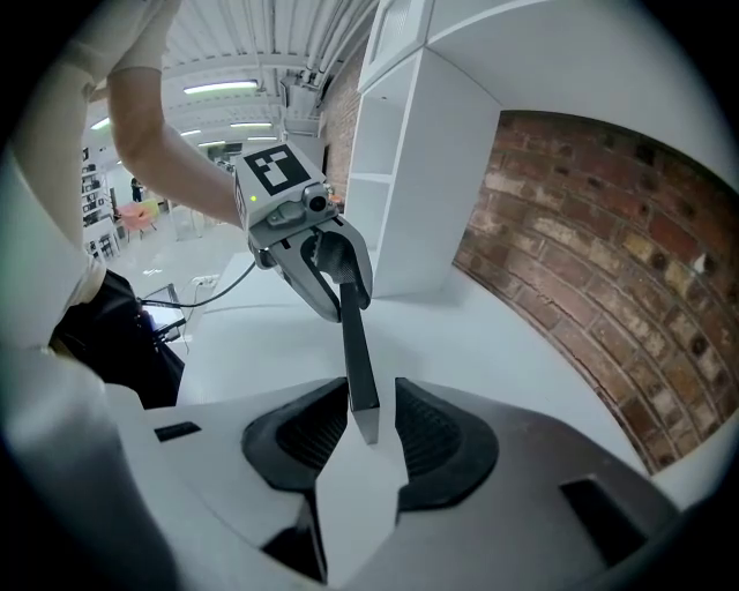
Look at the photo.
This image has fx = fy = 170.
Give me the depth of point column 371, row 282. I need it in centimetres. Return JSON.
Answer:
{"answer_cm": 20.2}
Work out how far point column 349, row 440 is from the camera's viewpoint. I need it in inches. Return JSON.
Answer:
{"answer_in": 6.5}
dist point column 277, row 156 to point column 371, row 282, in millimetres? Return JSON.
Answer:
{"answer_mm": 174}
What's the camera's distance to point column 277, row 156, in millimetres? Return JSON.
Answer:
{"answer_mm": 142}
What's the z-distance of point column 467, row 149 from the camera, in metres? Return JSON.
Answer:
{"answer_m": 0.267}
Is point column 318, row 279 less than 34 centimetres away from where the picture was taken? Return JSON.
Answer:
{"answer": true}
